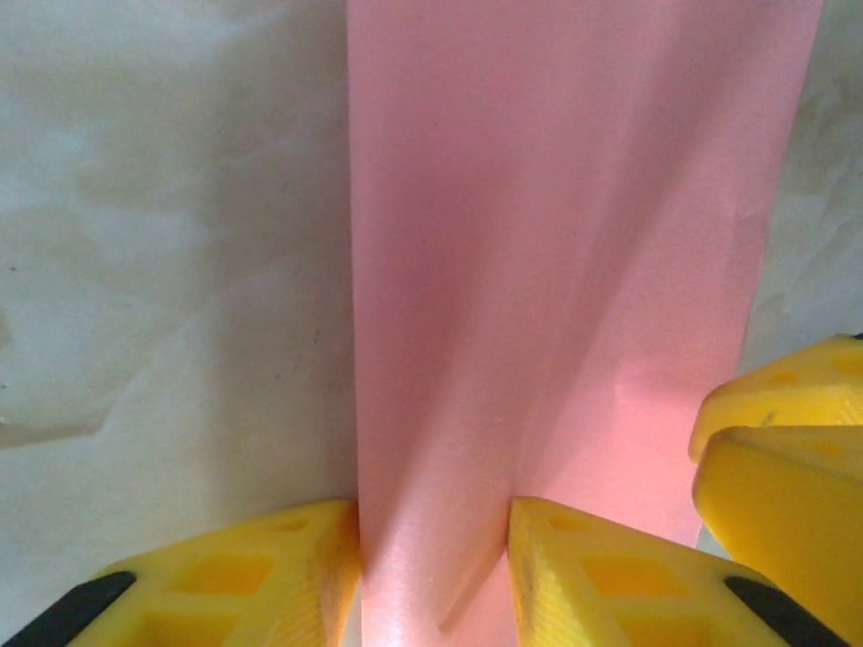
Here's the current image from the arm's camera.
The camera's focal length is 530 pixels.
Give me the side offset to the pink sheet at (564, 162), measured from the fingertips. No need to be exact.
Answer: Estimate: 0.02 m to the right.
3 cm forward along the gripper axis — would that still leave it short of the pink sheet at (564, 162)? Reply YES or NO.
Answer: NO
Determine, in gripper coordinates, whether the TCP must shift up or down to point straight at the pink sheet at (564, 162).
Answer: The gripper should go up.
